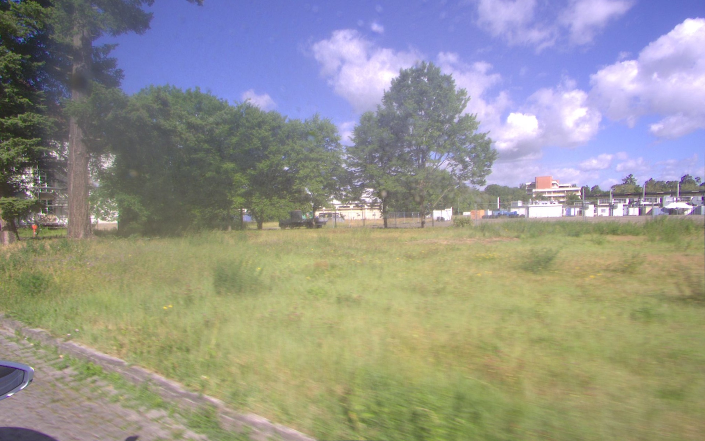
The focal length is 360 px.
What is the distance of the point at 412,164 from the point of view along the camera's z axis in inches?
1007

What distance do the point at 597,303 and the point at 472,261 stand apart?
4.58 m

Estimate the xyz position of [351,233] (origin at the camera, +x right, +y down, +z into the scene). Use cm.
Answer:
(-10, 38, 2342)

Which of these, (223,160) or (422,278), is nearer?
(422,278)

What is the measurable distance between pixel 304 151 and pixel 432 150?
440 inches

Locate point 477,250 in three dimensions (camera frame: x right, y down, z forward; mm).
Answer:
(4217, 747, 12153)

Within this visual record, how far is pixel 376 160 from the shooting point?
2696cm

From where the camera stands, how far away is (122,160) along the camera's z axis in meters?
20.6

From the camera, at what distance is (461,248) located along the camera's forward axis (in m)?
13.6

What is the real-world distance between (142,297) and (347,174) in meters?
24.8

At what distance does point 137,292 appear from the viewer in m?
6.09

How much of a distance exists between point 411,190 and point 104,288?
20354 millimetres

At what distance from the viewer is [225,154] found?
3154 cm

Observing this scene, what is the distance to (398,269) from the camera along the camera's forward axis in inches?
354

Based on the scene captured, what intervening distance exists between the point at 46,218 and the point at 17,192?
32590 millimetres

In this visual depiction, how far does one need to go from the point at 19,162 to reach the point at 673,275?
22863 mm

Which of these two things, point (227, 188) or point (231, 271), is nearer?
point (231, 271)

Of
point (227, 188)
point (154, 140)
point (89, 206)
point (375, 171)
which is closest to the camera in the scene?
point (154, 140)

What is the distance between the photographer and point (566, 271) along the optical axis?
8642 millimetres

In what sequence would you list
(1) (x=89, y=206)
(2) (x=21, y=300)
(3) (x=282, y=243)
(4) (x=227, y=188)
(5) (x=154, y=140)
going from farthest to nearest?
(4) (x=227, y=188)
(1) (x=89, y=206)
(5) (x=154, y=140)
(3) (x=282, y=243)
(2) (x=21, y=300)

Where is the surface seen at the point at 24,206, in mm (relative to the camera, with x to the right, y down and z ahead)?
(-14311, -879, 15678)

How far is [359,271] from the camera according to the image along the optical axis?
27.2 feet

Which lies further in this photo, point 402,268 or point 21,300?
point 402,268
